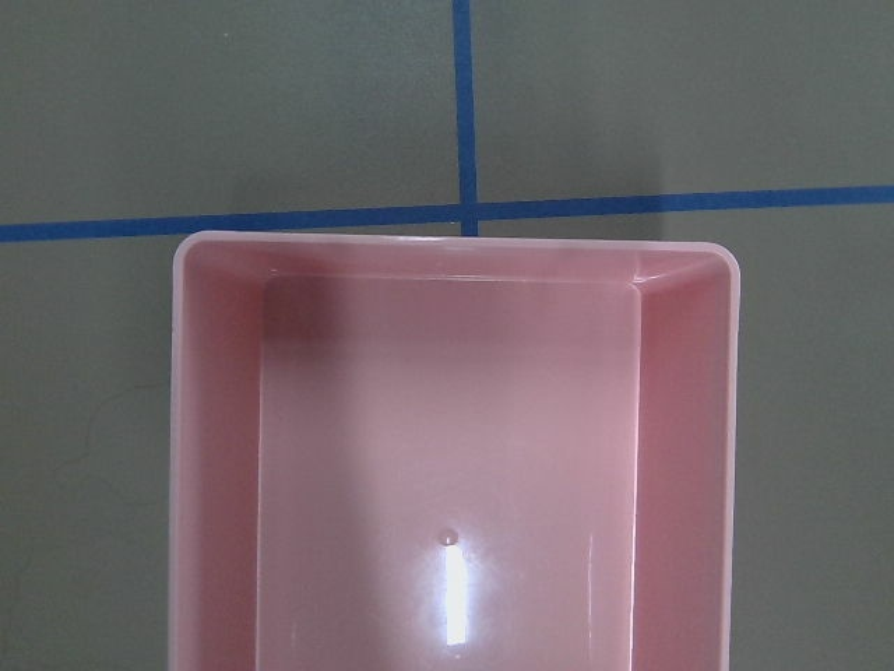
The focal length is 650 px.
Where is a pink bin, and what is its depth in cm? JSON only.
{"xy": [454, 446], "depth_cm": 38.3}
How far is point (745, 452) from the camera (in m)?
0.388
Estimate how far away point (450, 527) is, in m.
0.384
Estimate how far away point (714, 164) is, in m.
0.384
